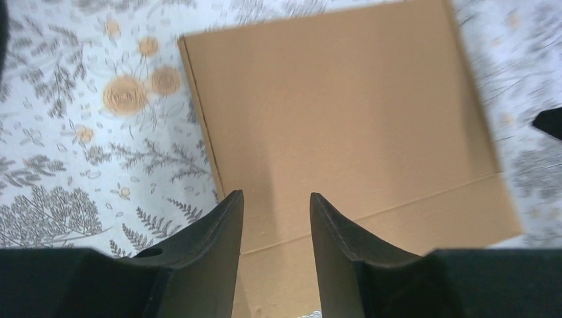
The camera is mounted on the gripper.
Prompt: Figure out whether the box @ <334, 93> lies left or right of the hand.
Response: right

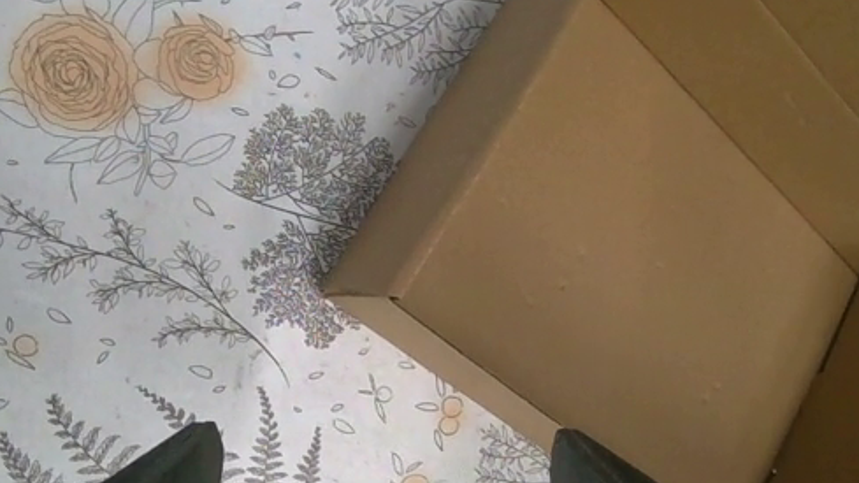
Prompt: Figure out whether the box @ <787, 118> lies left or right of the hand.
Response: right

